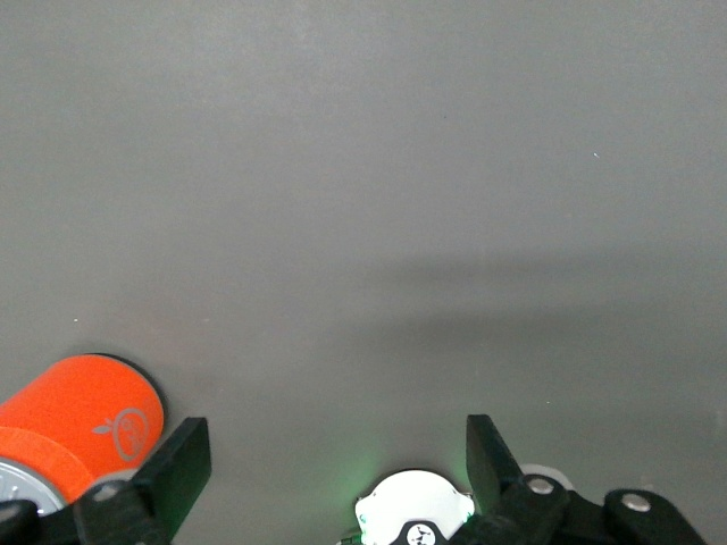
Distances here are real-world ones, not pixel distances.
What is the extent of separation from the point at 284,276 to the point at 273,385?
16.8 cm

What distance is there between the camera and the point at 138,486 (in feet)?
0.380

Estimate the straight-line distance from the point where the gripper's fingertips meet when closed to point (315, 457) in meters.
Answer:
0.559

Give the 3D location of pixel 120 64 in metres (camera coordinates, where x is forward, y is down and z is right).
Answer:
(0.508, -0.249, -0.287)

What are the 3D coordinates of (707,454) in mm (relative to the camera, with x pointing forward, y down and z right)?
(668, 271, 520)

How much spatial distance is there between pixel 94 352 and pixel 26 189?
0.234 meters

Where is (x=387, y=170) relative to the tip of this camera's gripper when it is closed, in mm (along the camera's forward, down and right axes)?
(380, -194, 36)

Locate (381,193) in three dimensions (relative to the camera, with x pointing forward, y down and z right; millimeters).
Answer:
(552, -105, 18)

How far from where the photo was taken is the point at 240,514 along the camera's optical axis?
0.713 metres

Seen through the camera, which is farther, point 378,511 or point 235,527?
point 235,527

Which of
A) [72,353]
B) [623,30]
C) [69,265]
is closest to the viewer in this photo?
[623,30]

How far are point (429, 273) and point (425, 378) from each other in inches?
6.25

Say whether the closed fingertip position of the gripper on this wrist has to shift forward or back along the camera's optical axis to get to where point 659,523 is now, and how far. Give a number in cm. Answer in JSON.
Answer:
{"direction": "back", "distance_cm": 7.4}

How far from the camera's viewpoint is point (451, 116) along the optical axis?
1.717 feet

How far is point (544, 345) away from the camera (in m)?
0.614

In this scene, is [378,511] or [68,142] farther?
[378,511]

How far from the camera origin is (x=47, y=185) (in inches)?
21.73

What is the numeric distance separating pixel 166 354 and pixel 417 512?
1.385 feet

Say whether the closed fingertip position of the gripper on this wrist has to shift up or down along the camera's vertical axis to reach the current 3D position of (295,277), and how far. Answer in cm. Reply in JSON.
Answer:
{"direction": "up", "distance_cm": 6.2}

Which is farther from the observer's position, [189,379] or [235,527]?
[235,527]

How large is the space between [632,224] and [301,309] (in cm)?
44.6

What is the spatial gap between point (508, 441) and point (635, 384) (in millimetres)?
201

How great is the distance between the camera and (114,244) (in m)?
0.575

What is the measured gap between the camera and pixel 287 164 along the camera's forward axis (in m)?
0.542

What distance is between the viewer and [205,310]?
1.977ft

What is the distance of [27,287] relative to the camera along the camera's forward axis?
593 millimetres

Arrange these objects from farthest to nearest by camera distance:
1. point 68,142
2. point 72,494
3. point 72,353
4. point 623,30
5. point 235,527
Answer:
1. point 235,527
2. point 72,353
3. point 68,142
4. point 623,30
5. point 72,494
